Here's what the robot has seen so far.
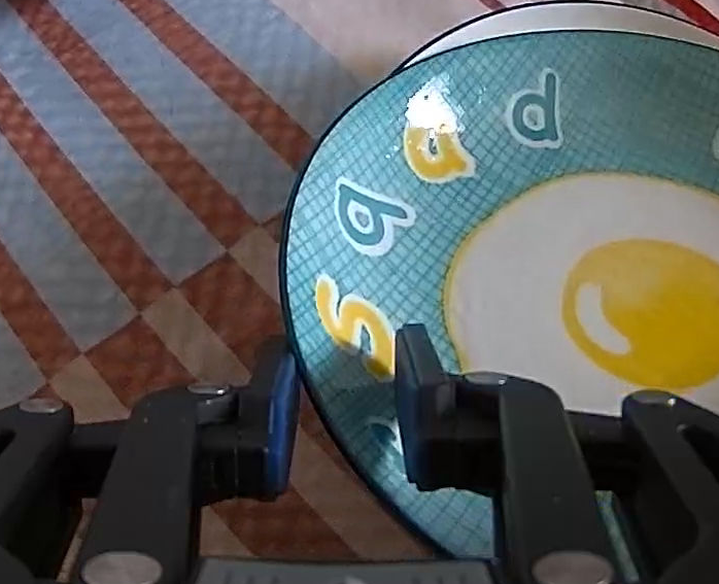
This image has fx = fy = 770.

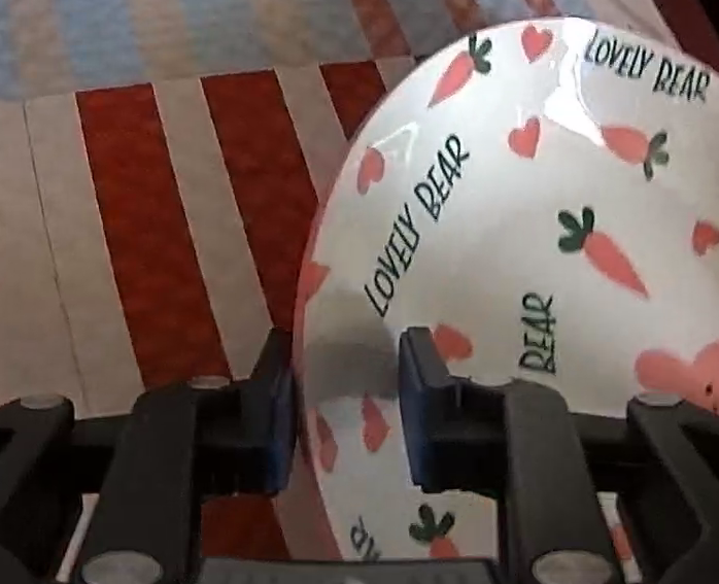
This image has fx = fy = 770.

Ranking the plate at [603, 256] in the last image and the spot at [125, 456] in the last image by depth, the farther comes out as the plate at [603, 256] in the last image.
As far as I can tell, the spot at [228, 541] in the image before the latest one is 197 mm from the camera.
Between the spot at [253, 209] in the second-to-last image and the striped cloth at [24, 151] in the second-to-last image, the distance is 81 mm.
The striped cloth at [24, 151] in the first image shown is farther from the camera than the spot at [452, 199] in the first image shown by 38 mm.
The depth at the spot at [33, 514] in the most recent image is 79 mm.
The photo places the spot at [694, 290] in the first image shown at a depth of 195 mm.
